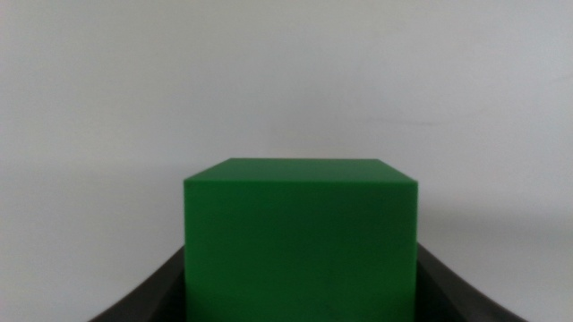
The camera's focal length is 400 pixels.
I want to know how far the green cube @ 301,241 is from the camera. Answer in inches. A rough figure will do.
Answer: About 4 in.
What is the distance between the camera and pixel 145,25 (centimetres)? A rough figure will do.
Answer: About 19 cm.
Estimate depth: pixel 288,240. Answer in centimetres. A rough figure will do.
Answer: About 9 cm.
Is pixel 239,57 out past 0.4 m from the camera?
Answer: No.
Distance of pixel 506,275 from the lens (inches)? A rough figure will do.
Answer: About 7 in.
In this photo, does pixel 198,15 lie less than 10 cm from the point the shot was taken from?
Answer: No.
